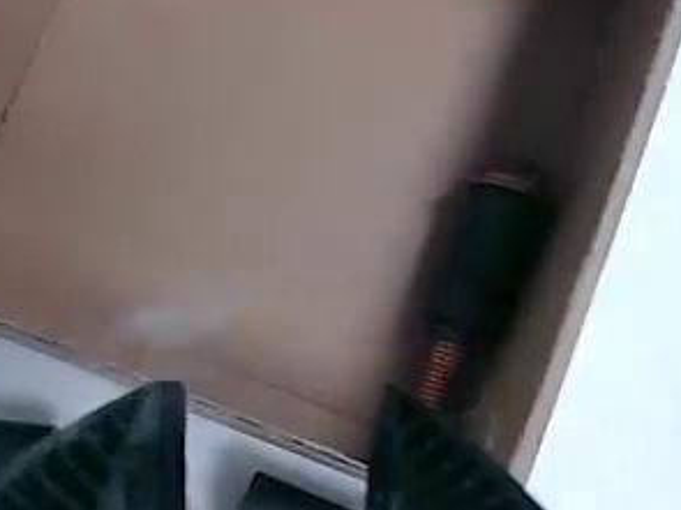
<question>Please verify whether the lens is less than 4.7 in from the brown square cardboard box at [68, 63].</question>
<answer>nope</answer>
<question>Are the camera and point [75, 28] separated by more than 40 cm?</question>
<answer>nope</answer>
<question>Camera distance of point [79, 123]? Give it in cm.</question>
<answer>27</answer>
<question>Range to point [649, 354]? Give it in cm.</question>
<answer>26</answer>
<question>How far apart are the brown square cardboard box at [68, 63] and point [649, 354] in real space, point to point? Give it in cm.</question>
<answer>17</answer>
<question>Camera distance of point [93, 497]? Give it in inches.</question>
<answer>4</answer>
